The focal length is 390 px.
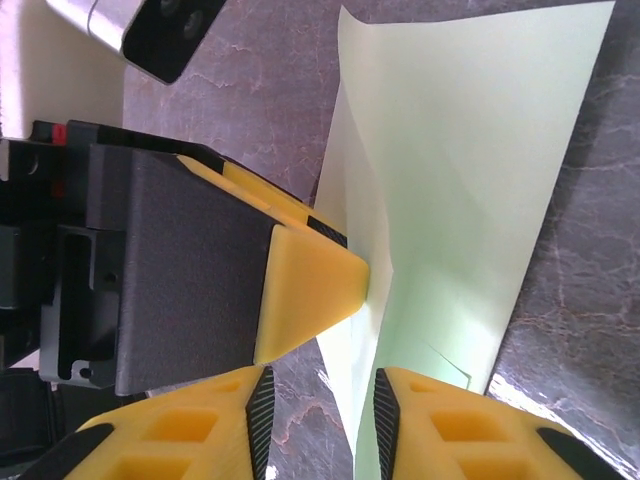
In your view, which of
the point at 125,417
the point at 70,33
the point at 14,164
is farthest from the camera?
the point at 70,33

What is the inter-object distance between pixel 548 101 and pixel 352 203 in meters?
0.075

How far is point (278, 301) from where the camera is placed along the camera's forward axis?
0.305 feet

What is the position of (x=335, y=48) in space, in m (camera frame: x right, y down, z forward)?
(0.005, -0.076, 0.158)

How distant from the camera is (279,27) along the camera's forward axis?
18.7 cm

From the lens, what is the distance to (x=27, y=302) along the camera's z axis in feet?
0.289

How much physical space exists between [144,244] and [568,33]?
11.3 centimetres

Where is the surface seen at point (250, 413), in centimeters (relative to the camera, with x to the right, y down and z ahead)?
(-1.3, 3.2, 7.0)

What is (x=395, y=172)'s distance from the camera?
137 millimetres

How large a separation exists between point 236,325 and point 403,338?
67mm

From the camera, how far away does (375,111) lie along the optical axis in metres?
0.143

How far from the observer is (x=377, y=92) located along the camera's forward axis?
14.2 centimetres

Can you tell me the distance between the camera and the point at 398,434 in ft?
0.221

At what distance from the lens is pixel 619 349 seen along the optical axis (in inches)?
3.51

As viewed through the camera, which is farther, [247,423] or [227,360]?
[227,360]

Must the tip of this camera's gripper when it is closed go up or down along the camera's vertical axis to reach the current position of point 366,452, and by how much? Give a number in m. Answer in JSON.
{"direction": "down", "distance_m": 0.047}

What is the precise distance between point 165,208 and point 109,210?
0.015 m

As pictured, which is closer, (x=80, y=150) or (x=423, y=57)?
(x=80, y=150)

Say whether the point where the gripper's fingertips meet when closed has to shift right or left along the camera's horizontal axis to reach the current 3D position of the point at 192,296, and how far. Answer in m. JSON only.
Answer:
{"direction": "left", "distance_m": 0.031}

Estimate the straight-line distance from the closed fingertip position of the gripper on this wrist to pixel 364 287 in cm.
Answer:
3.5

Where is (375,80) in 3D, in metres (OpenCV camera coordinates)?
(0.019, -0.057, 0.142)

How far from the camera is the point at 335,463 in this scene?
16.9 cm

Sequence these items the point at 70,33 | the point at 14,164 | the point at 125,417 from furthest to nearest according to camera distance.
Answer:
the point at 70,33
the point at 14,164
the point at 125,417

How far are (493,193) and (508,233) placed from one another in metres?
0.012

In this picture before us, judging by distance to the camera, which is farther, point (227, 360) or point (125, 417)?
point (227, 360)

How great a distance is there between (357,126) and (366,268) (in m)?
0.060

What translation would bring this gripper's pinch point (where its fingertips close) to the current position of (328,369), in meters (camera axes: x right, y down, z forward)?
(0.002, 0.022, 0.075)
